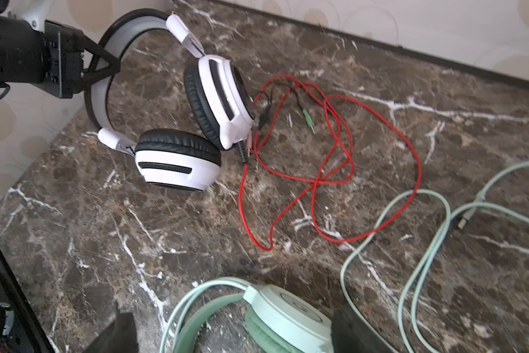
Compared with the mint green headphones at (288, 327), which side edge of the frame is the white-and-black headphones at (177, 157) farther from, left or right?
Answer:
Right.
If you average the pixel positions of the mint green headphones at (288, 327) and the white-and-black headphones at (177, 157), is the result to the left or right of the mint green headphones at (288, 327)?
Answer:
Left.
